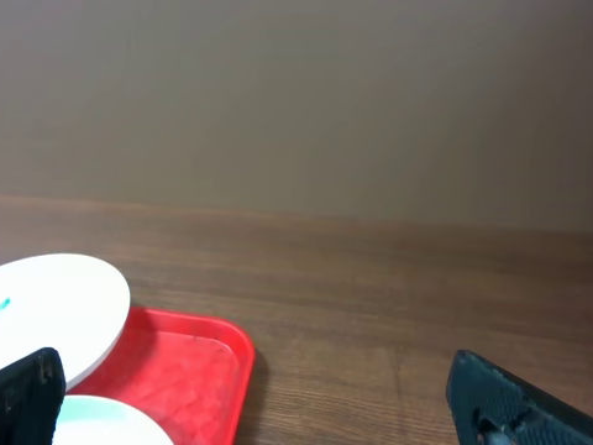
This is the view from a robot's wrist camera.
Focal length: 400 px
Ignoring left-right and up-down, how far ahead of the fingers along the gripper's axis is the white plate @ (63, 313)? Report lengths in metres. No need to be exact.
Estimated 0.24 metres.

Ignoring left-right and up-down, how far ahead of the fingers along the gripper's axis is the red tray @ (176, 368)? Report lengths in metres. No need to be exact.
Estimated 0.18 metres.

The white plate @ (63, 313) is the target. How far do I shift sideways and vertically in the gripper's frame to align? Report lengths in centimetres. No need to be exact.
Move 19 centimetres to the left and 17 centimetres down.

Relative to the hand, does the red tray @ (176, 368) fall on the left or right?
That's left.

